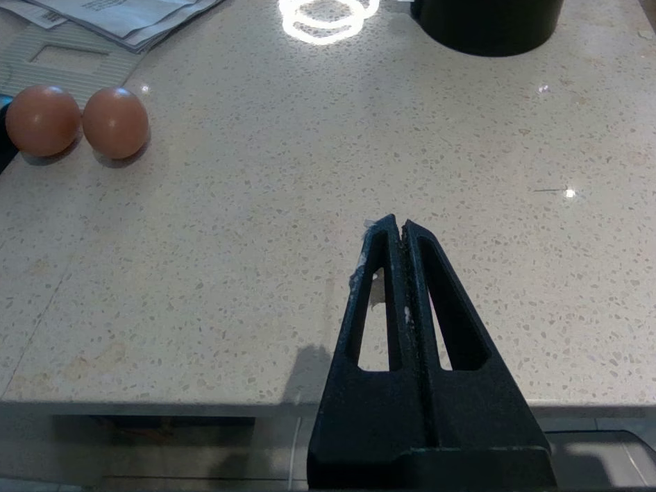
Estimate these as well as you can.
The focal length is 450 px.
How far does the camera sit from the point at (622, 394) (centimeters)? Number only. 24
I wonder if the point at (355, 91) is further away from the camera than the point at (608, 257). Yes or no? yes
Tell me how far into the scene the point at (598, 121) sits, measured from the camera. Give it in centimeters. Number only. 36
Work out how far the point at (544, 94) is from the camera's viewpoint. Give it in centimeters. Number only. 38
